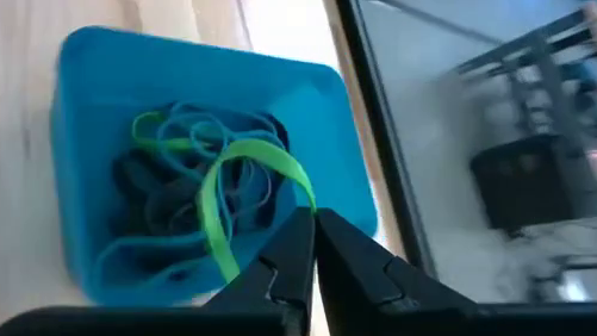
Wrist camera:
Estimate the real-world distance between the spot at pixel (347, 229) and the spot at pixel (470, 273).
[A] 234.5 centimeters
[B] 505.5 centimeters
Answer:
A
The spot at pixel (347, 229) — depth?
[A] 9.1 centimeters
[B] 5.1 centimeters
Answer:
A
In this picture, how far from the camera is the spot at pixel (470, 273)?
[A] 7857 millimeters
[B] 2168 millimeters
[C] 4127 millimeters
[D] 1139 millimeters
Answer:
B
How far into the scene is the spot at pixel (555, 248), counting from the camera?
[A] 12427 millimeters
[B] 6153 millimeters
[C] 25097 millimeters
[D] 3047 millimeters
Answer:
D
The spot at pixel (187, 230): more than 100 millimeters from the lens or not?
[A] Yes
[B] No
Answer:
A
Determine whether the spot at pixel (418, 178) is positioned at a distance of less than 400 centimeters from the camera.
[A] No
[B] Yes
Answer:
B
